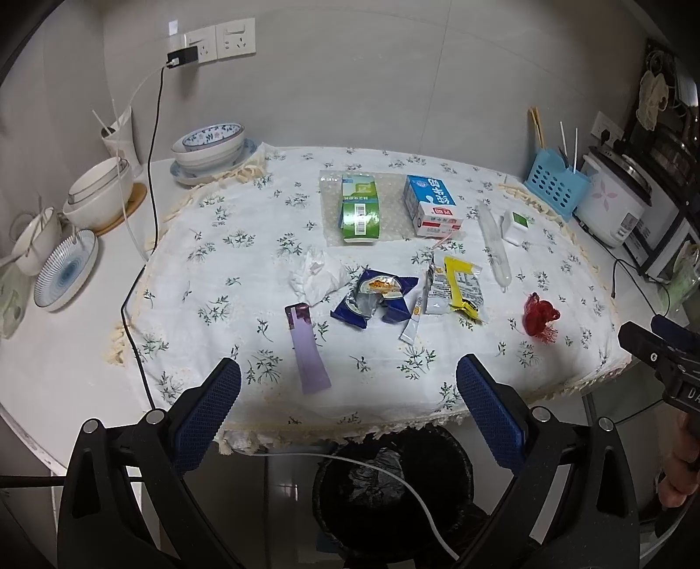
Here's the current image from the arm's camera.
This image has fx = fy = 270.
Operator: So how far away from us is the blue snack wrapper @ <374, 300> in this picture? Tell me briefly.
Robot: The blue snack wrapper @ <374, 300> lies at roughly 11 in from the camera.
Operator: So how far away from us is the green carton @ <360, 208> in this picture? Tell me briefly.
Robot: The green carton @ <360, 208> lies at roughly 13 in from the camera.
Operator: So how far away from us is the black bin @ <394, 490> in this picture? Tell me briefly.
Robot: The black bin @ <394, 490> lies at roughly 21 in from the camera.
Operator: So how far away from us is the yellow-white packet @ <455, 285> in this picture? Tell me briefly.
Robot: The yellow-white packet @ <455, 285> lies at roughly 12 in from the camera.
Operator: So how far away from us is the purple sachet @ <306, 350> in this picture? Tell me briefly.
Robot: The purple sachet @ <306, 350> lies at roughly 11 in from the camera.
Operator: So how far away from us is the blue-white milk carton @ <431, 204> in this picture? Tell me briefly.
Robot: The blue-white milk carton @ <431, 204> lies at roughly 14 in from the camera.
